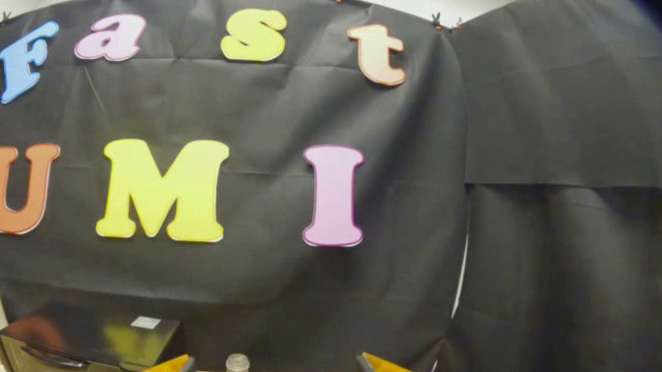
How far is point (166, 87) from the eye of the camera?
0.791 metres

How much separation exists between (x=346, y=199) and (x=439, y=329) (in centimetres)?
55.9

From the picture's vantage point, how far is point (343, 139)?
0.895 metres

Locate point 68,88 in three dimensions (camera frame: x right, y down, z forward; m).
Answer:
(-0.734, -0.388, 0.632)

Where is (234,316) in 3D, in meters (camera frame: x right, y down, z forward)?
(-0.243, 0.377, 0.702)

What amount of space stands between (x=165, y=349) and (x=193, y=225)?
39.4 cm

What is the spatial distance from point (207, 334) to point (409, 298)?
58.3 centimetres

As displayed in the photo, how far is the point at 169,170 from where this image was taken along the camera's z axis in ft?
2.442

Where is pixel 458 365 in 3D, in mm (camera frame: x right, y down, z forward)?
(434, 590, 751)

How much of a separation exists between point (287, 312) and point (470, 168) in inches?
30.20

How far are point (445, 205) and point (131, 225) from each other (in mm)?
905

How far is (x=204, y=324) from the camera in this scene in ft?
2.217

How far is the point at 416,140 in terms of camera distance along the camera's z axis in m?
0.959

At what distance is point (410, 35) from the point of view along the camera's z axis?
43.85 inches

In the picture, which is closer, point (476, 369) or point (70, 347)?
point (70, 347)

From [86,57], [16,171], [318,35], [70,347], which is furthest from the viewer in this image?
[318,35]

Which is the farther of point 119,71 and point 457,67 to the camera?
point 457,67

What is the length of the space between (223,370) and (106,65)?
1.102 metres

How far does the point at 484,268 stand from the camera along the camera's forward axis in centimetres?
80.9

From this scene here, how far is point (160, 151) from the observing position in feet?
2.459

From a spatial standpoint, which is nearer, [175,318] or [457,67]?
[175,318]

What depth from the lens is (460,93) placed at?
1057 mm

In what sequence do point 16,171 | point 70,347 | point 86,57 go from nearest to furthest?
point 70,347, point 16,171, point 86,57
